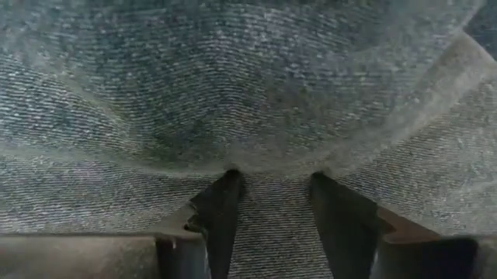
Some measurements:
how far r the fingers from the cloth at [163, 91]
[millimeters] Approximately 59 mm.
